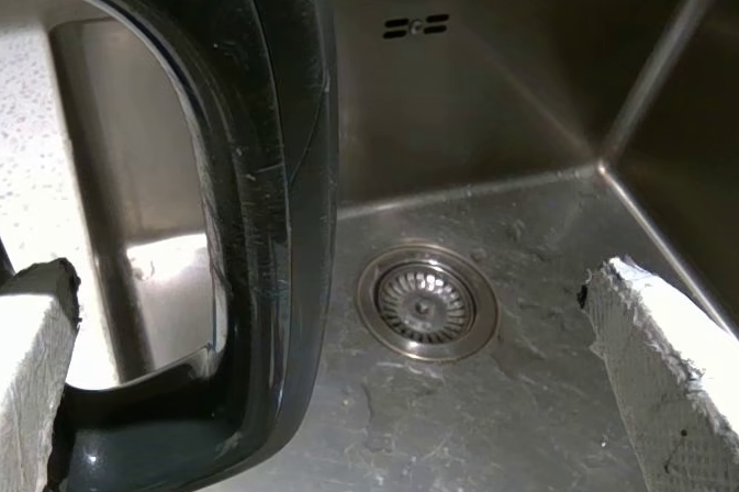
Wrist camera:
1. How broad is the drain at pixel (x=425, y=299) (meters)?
Roughly 0.118 meters.
